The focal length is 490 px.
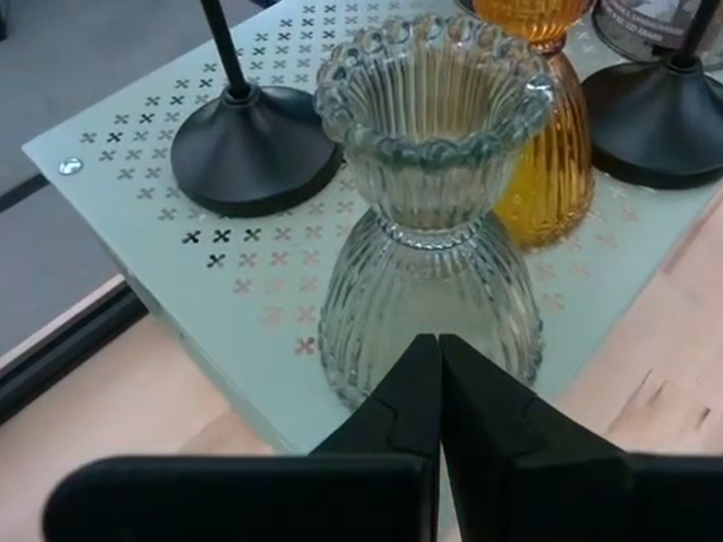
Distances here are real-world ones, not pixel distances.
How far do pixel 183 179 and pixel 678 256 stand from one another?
0.331m

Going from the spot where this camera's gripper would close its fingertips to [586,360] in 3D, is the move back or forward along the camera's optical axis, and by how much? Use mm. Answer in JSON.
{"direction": "forward", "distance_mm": 39}

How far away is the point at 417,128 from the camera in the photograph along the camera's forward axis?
0.355 ft

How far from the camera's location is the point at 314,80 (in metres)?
0.219

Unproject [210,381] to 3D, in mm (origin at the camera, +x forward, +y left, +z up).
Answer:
(324, 98, -72)

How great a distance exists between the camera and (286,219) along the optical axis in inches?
7.02

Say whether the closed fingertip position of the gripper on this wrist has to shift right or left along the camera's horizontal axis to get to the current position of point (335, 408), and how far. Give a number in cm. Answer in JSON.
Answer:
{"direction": "left", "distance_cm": 2.5}

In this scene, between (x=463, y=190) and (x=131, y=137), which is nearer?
(x=463, y=190)

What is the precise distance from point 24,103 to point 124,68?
1.177 ft

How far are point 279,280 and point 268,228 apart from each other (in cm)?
2.3

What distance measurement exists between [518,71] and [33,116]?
6.942ft

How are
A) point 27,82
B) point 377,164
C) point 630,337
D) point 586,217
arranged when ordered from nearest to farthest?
point 377,164, point 586,217, point 630,337, point 27,82

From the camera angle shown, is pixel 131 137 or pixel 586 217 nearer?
pixel 586 217

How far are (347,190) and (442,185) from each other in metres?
0.094

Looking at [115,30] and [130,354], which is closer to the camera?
[130,354]

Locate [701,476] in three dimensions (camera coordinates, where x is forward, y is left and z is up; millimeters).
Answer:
(33, -24, -15)

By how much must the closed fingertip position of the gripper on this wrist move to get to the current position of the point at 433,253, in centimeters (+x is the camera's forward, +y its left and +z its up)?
(0.5, 0.1, 2.4)

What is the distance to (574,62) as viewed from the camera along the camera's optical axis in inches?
8.52

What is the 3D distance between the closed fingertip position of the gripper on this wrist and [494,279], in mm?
26

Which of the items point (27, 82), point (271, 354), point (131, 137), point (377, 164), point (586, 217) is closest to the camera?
point (377, 164)

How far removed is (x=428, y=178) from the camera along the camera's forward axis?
9.1 cm

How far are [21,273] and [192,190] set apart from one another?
157.7cm

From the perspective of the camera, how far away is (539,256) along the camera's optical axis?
168 mm

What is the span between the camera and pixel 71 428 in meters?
0.309

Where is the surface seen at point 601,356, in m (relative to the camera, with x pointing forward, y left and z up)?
(0.302, -0.155, -0.055)

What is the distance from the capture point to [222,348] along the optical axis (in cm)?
15.2

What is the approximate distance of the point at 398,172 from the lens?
9.1 centimetres
